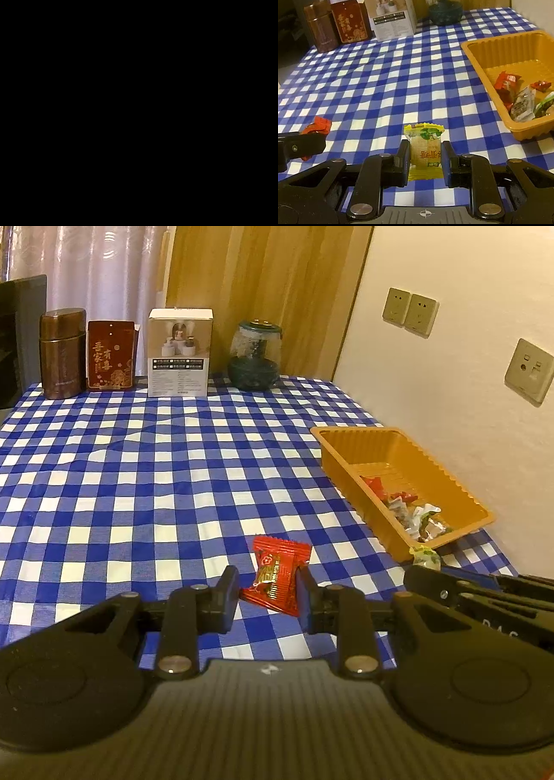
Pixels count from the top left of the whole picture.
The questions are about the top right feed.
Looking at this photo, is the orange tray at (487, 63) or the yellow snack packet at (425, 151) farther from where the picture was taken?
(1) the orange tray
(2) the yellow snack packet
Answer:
(1)
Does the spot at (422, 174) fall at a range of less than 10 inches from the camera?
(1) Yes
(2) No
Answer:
(1)
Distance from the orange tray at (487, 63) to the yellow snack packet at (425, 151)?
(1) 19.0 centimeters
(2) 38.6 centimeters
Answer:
(2)
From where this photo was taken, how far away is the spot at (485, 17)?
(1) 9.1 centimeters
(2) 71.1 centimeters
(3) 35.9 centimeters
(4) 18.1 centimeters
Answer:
(2)
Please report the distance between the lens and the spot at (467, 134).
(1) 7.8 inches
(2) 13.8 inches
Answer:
(2)
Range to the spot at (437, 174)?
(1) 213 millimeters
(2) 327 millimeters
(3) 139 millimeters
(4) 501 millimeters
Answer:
(3)
